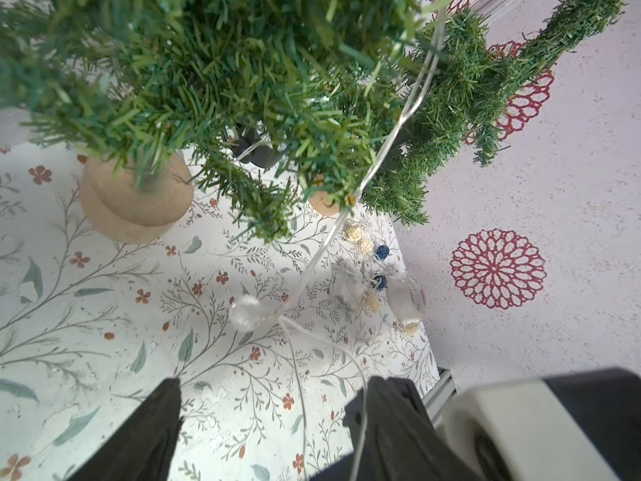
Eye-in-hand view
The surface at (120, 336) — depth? 21.8 centimetres
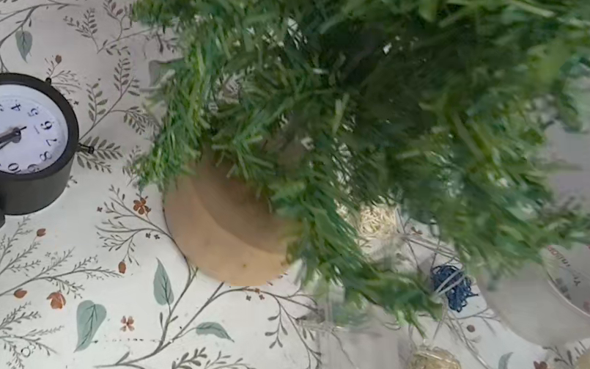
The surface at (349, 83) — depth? 25.6 centimetres
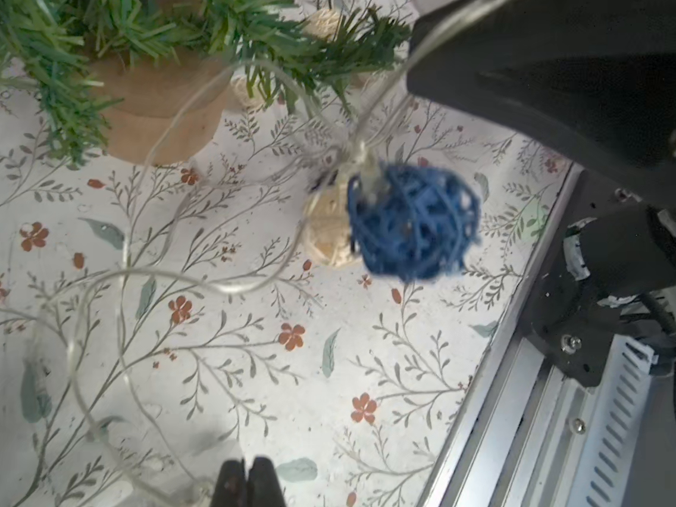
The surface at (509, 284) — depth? 35.2 centimetres
